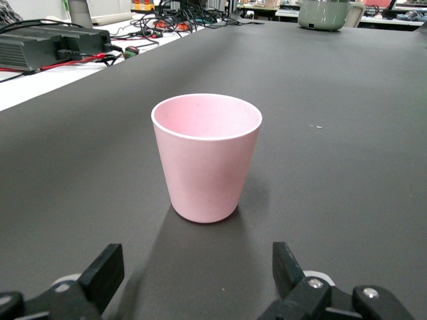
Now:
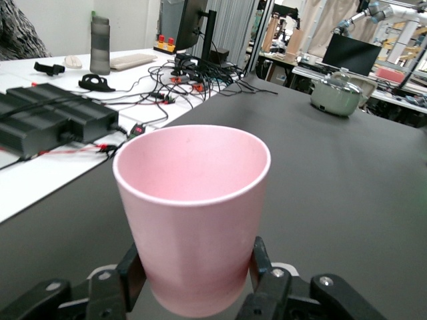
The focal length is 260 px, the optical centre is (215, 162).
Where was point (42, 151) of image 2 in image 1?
[44, 66]
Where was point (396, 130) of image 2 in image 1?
[391, 34]
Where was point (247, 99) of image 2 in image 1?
[234, 28]
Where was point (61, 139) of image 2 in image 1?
[59, 56]
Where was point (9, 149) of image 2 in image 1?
[10, 67]
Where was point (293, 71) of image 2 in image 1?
[277, 14]
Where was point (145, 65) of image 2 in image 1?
[126, 21]
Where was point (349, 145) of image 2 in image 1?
[344, 44]
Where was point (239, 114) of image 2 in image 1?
[228, 36]
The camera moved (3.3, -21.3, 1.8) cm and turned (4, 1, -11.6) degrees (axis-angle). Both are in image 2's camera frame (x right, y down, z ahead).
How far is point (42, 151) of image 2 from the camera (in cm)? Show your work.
Match in image 1: (44, 66)
Lens distortion: small
Without the rotation = (44, 66) rotated by (-4, -1, 11.6) degrees = (63, 53)
Shift in y = 53 - 151 = -98 px
Pixels from centre = 53 - 162 = -109 px
Depth = (focal length * move down - pixels from centre * move ahead) / shift = (260 * (-21.3) - (-109) * 1.8) / (-98) = (-5538 - (-196.2)) / (-98) = -5341.8 / (-98) = 54.5 cm
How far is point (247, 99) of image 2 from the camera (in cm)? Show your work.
Match in image 1: (234, 28)
Lens distortion: small
Without the rotation = (234, 28) rotated by (-4, -1, 11.6) degrees = (253, 56)
Shift in y = 56 - 99 = -43 px
Pixels from centre = 56 - 162 = -106 px
Depth = (focal length * move down - pixels from centre * move ahead) / shift = (260 * (-21.3) - (-106) * 1.8) / (-43) = (-5538 - (-190.8)) / (-43) = -5347.2 / (-43) = 124.4 cm
